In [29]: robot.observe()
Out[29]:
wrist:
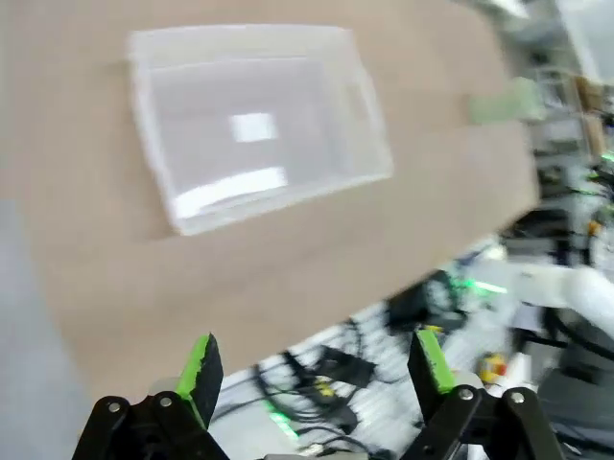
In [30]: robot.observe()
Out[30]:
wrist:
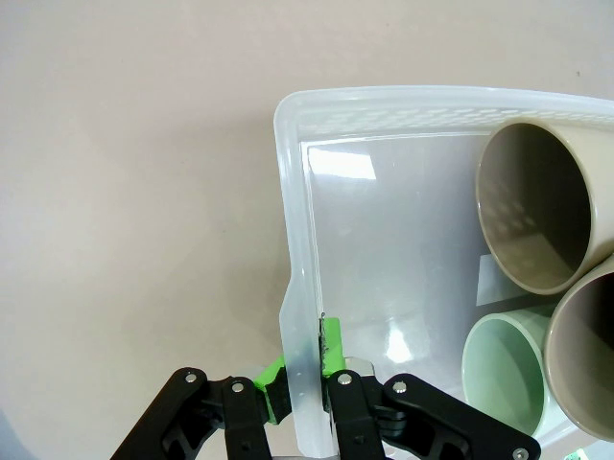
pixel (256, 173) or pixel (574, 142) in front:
pixel (574, 142)
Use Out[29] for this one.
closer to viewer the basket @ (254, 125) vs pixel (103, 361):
pixel (103, 361)
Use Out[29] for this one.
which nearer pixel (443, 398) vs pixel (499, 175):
pixel (443, 398)
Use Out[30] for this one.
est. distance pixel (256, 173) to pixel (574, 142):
17.6 centimetres
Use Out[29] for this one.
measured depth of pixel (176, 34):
30.4 centimetres
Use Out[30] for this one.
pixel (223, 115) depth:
20.8 centimetres
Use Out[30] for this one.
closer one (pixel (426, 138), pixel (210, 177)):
pixel (426, 138)
